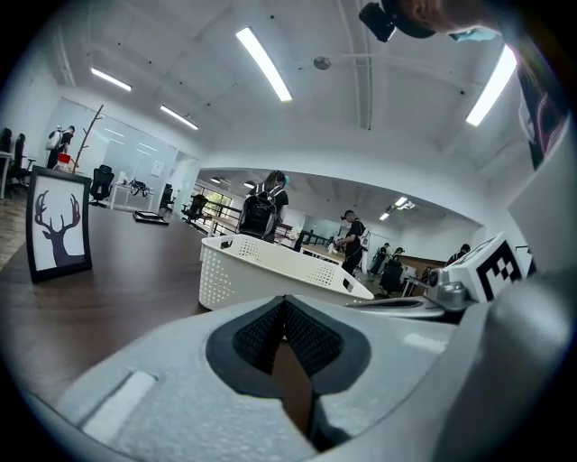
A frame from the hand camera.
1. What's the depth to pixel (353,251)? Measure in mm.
Roughly 2258 mm
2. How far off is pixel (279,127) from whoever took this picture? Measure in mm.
Roughly 2990 mm
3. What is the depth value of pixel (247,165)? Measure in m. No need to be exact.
Roughly 3.38 m
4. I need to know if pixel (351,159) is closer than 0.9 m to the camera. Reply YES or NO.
NO
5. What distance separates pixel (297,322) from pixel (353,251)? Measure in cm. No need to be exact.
Roughly 251 cm
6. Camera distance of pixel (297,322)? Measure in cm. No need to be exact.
Roughly 8 cm
